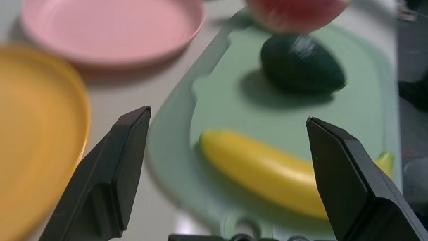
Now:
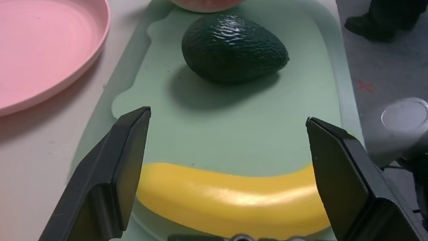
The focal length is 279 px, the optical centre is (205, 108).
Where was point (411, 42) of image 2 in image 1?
out of view
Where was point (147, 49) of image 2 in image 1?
[225, 50]
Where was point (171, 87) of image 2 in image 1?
[241, 83]
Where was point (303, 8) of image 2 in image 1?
[364, 49]
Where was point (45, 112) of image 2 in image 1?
[139, 76]
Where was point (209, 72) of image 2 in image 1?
[278, 77]
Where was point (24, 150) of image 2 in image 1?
[120, 99]
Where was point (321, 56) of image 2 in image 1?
[374, 91]
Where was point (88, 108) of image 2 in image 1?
[172, 81]
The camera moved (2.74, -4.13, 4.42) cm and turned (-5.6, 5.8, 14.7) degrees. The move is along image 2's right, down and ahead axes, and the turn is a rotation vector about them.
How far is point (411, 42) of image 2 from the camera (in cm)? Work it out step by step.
In image 1: out of view, so can't triangulate
Estimated depth: about 143.9 cm
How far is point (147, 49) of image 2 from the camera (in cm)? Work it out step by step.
In image 1: (225, 50)
Lens distortion: small
Without the rotation = (225, 50) rotated by (5.6, -5.8, -14.7) degrees = (178, 21)
Parallax in x = 178 - 147 = 31 px
Pixels from centre = 178 - 205 = -27 px
Depth = (focal length * move right - pixels from centre * move ahead) / parallax = (279 * 2.74 - (-27) * 4.42) / 31 = (764.46 - (-119.34)) / 31 = 883.8 / 31 = 28.5 cm
